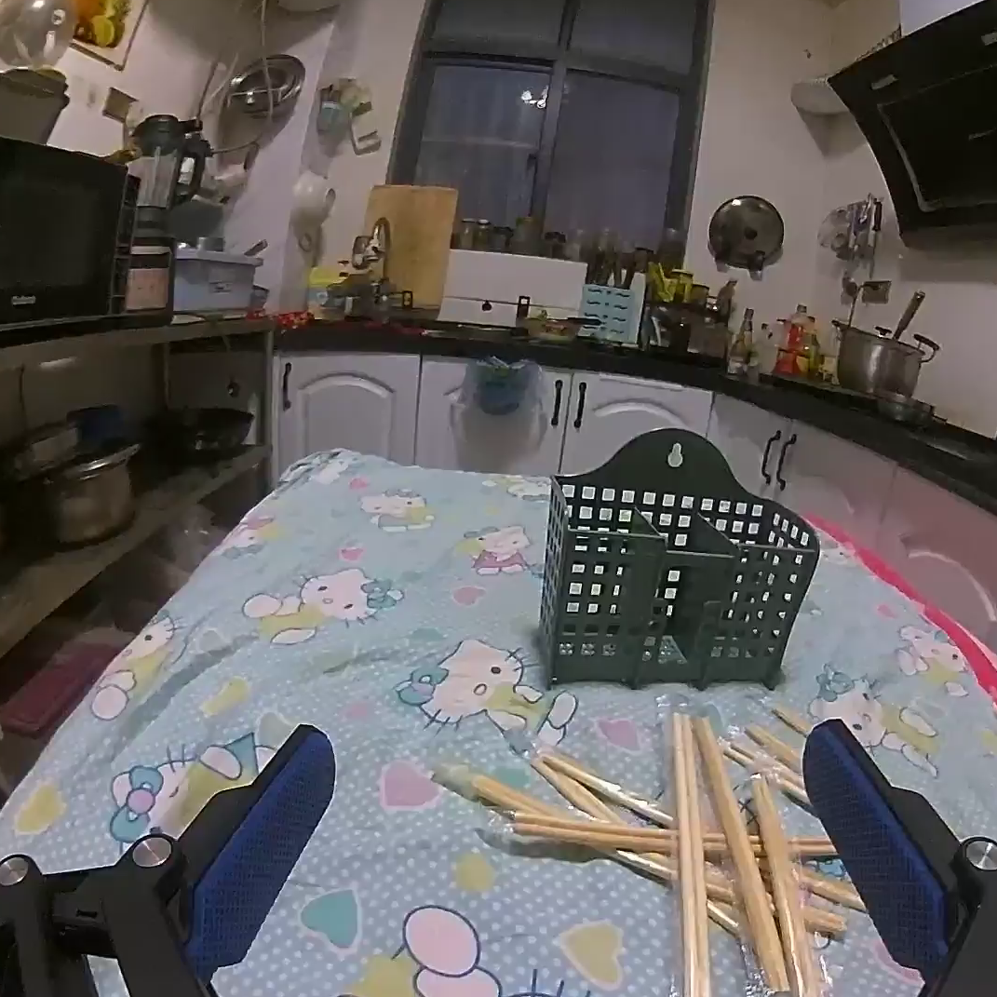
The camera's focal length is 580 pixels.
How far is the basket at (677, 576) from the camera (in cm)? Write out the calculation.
True size ≈ 17.6 cm
Edges: (677, 682), (683, 431)
Apparent size = √((683 - 677)² + (682 - 431)²) = 251 px
Distance = focal length × true size / apparent size = 580 × 17.6 / 251 = 40.7 cm
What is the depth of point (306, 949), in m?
0.17
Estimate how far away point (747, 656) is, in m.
0.39
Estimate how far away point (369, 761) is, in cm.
27.7
